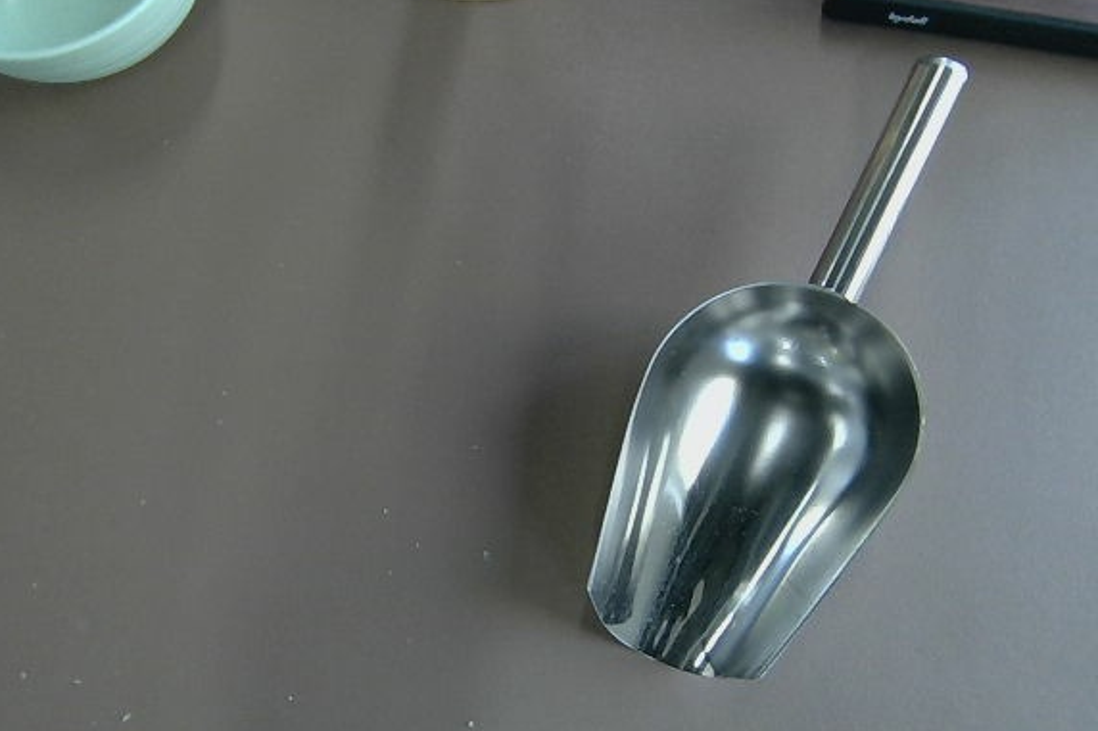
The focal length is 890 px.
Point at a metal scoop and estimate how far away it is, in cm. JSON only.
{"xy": [776, 419], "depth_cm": 33.1}
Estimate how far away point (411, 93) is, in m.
0.385
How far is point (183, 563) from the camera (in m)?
0.353
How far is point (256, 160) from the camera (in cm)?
38.2
